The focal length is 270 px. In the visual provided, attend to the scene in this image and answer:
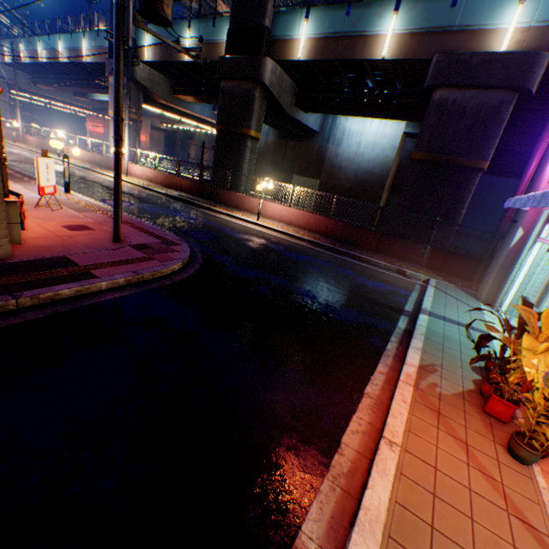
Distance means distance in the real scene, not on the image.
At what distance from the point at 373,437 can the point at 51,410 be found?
3.83 m

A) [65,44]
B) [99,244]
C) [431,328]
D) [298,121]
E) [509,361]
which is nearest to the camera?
[509,361]

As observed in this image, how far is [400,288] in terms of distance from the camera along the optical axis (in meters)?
9.88

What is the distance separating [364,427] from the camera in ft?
12.0

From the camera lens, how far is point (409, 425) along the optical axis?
11.8 feet

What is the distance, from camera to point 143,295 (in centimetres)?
577

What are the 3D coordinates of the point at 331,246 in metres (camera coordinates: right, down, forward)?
(2.76, -1.35, 13.30)

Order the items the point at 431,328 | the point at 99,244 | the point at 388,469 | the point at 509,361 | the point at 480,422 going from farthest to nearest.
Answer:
1. the point at 99,244
2. the point at 431,328
3. the point at 509,361
4. the point at 480,422
5. the point at 388,469

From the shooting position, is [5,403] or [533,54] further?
[533,54]

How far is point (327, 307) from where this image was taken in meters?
7.07

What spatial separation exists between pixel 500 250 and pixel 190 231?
11701mm

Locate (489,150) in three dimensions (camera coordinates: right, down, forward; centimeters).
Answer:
(966, -557, 1234)

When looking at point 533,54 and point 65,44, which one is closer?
point 533,54

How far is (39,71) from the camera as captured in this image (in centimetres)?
3838

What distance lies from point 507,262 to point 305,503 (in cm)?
988

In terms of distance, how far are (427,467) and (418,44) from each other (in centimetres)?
1786

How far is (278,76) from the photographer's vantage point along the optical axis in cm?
1828

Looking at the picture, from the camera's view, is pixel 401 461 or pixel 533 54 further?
pixel 533 54

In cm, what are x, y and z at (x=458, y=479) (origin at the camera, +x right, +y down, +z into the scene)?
(202, 225, 301)

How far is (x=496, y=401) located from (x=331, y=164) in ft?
81.2

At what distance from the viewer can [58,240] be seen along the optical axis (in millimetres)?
7082

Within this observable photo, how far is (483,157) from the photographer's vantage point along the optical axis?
12.5 meters

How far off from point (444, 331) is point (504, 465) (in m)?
3.70
